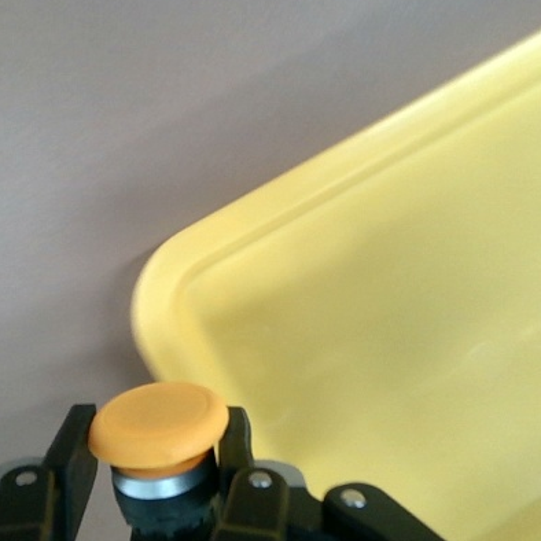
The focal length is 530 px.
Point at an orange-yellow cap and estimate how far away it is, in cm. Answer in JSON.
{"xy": [157, 429], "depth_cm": 13.4}
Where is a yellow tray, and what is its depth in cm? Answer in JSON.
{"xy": [409, 305], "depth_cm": 25.4}
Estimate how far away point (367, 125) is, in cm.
24.4
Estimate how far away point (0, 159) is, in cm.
22.7
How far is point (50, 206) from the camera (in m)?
0.231
